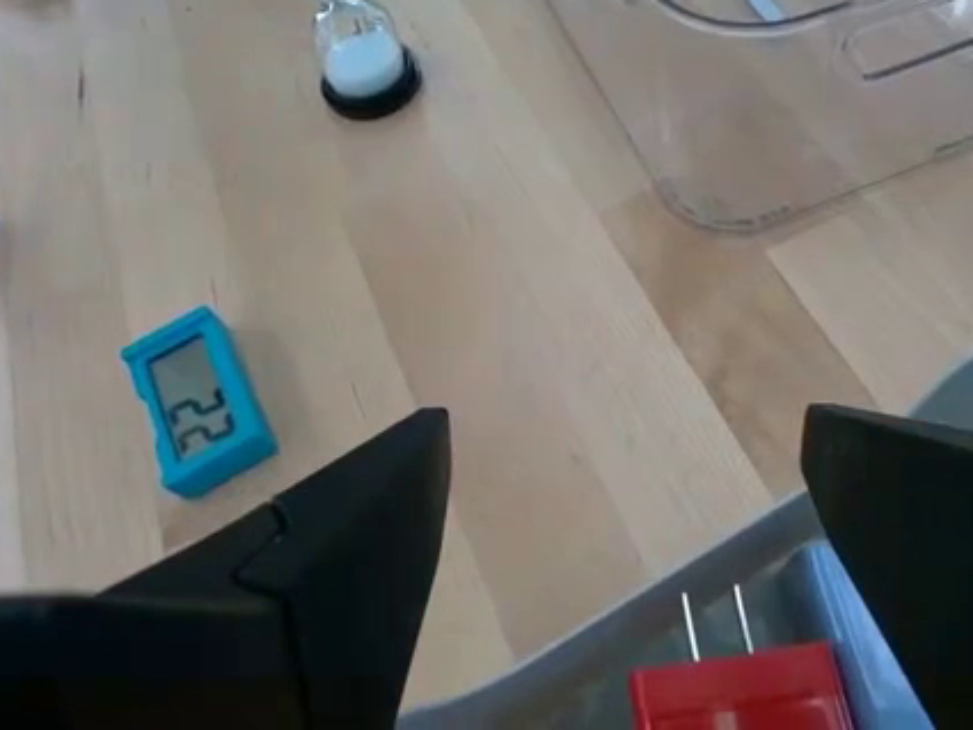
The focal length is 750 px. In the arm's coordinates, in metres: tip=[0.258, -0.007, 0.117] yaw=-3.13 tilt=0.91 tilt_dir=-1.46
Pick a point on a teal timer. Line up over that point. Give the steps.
Teal timer: at (191, 378)
Going straight down, the gripper lands at: (656, 561)
Gap right in the image ~ -0.162 m
Gap up in the image ~ 0.078 m
Image right, in the arm's axes = (cos(yaw), sin(yaw)) = (cos(-3.13), sin(-3.13)) = (-1.000, -0.012)
Image up, in the arm's axes = (-sin(yaw), cos(yaw)) = (0.012, -1.000)
Move = gap right * image right + gap up * image up = -0.162 * (-1.000, -0.012) + 0.078 * (0.012, -1.000) = (0.163, -0.076) m
New position = tip + move = (0.258, -0.007) + (0.163, -0.076) = (0.421, -0.083) m
Distance to move = sqrt(0.163**2 + (-0.076)**2) = 0.180 m
Lined up already (within 0.02 m)? 0.180 >= 0.02, so no
